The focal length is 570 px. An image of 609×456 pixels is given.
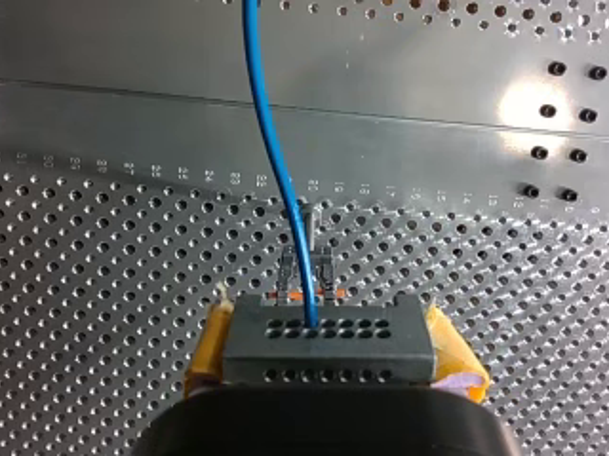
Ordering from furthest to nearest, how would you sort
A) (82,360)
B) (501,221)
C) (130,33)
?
(82,360)
(501,221)
(130,33)

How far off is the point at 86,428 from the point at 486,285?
36.4cm

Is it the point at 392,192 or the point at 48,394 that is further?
the point at 48,394

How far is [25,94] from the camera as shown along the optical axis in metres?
0.425

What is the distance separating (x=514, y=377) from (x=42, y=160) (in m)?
0.419

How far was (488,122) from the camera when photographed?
0.425 metres

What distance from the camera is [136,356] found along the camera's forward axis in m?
0.483

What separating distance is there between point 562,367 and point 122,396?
0.376 metres

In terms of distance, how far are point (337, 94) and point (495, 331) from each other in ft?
0.769

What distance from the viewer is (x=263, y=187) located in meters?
0.441

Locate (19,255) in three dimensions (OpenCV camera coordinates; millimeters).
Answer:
(-224, 22, 459)

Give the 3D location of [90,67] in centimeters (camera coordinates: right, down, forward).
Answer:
(-15.3, -11.5, 41.9)

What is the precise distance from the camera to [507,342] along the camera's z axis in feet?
1.559

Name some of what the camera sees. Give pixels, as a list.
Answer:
- connector [330,341]

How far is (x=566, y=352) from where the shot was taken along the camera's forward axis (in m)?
0.477

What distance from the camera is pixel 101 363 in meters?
0.486

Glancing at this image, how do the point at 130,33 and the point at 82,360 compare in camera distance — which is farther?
the point at 82,360

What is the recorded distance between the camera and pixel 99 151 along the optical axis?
1.430ft
